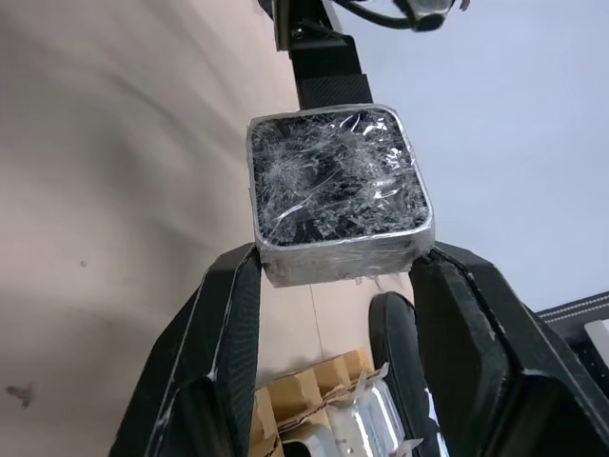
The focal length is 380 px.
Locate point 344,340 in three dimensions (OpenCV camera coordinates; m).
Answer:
(0.037, 0.095, 0.319)

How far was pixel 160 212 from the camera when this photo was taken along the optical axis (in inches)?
7.40

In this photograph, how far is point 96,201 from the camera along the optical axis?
0.521ft

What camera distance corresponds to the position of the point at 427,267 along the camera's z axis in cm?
8.8

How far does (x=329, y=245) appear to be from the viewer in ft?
0.290

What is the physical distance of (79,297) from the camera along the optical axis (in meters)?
0.134

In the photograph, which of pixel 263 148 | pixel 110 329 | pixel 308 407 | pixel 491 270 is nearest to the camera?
pixel 491 270

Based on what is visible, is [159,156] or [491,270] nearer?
[491,270]

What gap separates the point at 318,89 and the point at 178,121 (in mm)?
128

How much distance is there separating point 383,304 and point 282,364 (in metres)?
0.216

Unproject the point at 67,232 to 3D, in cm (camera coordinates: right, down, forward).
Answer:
(-8.8, 0.2, 14.1)

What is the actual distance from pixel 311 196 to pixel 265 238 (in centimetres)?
1.6

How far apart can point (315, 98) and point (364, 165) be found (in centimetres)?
5.2

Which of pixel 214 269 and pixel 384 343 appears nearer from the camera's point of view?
pixel 214 269

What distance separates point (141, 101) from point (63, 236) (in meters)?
0.106

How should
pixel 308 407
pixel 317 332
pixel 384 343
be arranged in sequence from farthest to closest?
pixel 384 343 → pixel 317 332 → pixel 308 407

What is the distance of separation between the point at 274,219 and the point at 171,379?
0.044m

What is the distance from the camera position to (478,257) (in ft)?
0.271

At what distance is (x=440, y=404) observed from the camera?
3.12 inches

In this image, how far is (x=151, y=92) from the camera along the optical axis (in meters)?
0.225

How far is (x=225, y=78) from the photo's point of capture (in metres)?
0.328

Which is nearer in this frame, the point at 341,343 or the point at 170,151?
the point at 170,151

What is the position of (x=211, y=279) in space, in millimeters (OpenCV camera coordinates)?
(-19, 11, 81)
